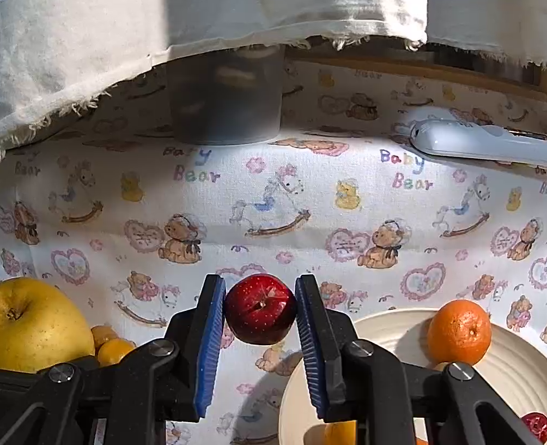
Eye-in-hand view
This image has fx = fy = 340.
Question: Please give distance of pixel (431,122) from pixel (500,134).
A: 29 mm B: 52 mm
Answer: B

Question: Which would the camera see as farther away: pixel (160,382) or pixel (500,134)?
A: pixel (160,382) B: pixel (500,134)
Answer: B

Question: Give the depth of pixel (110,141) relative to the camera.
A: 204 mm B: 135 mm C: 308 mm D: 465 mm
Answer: A

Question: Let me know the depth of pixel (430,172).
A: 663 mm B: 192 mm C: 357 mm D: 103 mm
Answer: B

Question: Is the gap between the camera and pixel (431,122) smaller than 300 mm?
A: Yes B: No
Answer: A

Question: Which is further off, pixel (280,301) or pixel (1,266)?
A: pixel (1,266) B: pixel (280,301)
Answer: A

